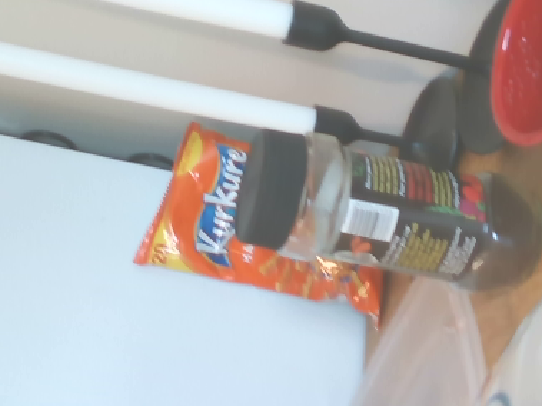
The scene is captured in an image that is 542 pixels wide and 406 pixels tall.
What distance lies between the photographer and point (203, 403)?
0.655 metres

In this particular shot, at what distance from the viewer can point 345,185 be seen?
0.442 metres

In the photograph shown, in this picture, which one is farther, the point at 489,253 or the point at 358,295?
the point at 358,295

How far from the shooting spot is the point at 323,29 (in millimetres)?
508

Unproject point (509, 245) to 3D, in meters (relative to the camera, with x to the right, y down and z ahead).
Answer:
(0.123, 0.022, 0.458)

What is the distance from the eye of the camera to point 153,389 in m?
0.651

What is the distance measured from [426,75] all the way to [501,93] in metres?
0.261

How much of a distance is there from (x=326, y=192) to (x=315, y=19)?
0.122m

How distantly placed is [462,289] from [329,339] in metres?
0.230

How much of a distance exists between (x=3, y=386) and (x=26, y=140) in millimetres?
208

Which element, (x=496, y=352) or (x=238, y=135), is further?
(x=238, y=135)

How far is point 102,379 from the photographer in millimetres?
646

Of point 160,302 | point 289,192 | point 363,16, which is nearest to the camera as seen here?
point 289,192

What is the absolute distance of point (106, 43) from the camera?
2.097 feet

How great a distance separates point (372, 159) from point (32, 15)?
0.995 ft

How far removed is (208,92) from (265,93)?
0.087 metres

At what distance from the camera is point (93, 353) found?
654 millimetres

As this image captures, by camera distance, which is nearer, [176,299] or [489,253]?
[489,253]

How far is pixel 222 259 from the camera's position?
2.247 ft

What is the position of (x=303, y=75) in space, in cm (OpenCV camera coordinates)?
(2.5, -9.6, 64.7)

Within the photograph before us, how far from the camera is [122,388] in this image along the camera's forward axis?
0.647m

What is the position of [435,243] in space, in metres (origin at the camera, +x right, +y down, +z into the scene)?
(0.084, 0.021, 0.453)

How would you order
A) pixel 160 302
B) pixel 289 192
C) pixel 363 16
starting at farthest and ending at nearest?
pixel 160 302, pixel 363 16, pixel 289 192
